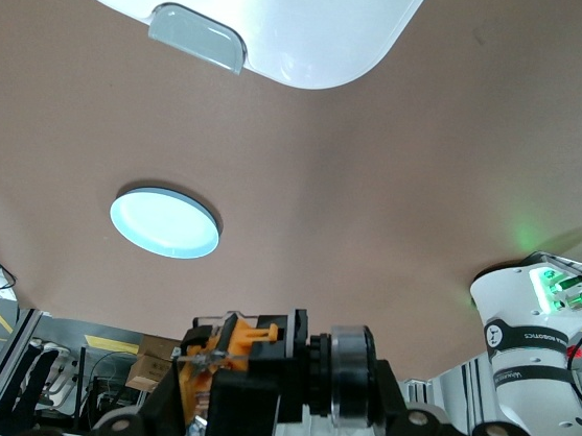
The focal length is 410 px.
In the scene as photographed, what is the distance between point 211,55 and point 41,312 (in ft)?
3.739

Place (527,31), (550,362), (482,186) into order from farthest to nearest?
(550,362)
(482,186)
(527,31)

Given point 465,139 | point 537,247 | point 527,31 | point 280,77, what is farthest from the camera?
point 537,247

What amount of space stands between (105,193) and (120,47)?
0.287m

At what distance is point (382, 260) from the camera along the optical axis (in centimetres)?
73.1

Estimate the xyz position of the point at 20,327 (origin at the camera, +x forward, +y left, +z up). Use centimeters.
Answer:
(122.9, 81.4, -32.9)

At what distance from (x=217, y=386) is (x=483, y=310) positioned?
703 mm

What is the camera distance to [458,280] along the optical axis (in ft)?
2.475

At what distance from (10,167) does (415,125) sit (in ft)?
2.028

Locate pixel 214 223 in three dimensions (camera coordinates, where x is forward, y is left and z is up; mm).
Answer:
(686, 128, -10)

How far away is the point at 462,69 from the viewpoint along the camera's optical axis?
0.431 meters

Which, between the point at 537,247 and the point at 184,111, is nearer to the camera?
the point at 184,111

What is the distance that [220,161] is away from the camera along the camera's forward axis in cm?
58.5

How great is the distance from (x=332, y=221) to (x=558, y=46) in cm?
37.7

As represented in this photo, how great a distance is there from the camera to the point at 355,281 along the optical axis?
0.799 metres

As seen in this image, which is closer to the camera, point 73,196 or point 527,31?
point 527,31

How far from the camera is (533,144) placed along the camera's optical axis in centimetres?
49.2

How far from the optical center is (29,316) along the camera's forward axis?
46.86 inches

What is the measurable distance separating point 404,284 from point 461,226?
0.655 ft

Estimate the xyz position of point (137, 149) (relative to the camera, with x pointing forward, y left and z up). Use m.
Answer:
(0.590, 0.220, 0.098)

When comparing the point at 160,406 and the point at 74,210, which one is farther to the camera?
the point at 74,210

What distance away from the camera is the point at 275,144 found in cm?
54.9

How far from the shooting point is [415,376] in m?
1.199
